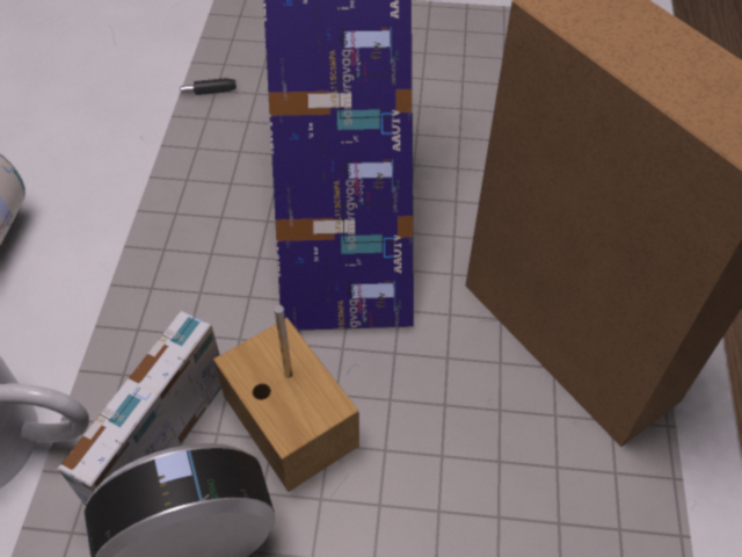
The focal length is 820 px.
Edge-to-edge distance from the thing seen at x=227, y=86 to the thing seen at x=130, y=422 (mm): 241
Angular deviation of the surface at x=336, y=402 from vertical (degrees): 90
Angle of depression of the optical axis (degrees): 53
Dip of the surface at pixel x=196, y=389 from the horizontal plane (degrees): 90
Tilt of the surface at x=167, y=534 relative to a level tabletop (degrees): 90
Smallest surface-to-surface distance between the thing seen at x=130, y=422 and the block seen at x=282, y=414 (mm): 4
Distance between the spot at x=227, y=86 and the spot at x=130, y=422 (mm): 315
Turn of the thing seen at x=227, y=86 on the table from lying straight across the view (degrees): 9
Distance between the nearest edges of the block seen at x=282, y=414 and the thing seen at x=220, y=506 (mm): 10
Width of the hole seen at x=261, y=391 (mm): 10
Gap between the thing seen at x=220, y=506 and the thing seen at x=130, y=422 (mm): 4
